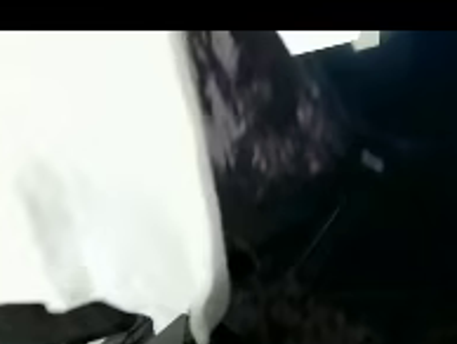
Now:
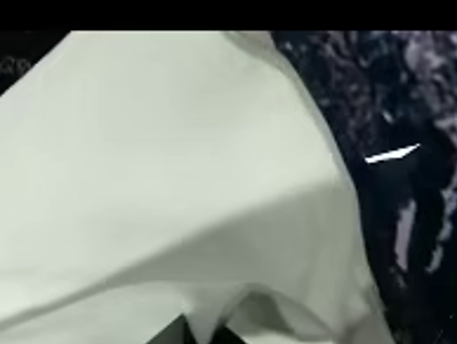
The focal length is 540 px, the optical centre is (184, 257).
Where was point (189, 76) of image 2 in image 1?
out of view
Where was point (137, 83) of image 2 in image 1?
out of view
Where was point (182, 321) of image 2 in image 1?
on the gripper
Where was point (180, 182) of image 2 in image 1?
out of view
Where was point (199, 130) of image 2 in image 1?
out of view
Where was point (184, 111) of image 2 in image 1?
out of view
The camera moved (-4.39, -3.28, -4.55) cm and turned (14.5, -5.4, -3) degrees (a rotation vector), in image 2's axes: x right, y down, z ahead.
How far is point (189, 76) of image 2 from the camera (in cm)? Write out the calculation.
Same point in image 1: out of view, so can't triangulate
Depth ≈ 23.7 cm
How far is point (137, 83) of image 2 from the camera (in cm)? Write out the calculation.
Same point in image 1: out of view, so can't triangulate
Depth ≈ 25.1 cm
